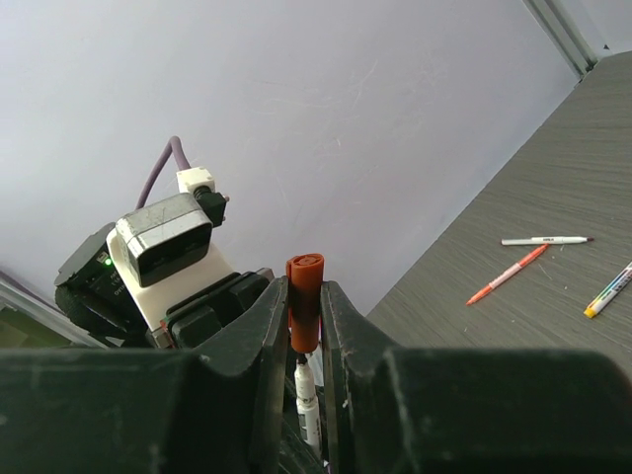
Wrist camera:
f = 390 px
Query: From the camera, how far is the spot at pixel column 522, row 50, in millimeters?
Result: Estimated at 731 mm.
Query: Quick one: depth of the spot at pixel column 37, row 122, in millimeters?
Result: Roughly 629 mm.
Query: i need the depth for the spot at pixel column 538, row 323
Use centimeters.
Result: 46.1 cm from the camera.
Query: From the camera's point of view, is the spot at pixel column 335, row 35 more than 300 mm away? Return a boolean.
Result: true
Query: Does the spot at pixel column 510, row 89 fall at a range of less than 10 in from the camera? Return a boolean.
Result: false
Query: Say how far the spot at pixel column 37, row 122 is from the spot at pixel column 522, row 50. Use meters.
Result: Best guess: 0.876 m.
